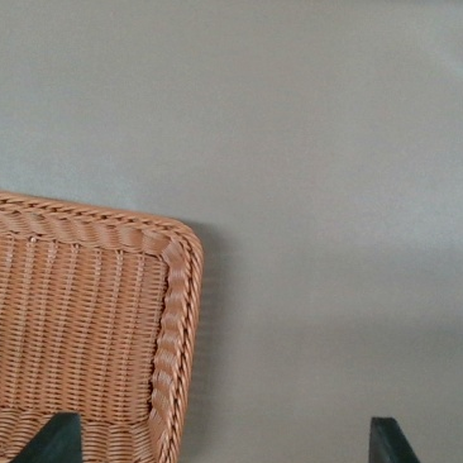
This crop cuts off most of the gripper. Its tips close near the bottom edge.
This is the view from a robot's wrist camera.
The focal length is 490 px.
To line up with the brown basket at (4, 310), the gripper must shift left.
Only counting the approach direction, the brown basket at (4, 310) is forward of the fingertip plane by 0.318 meters.
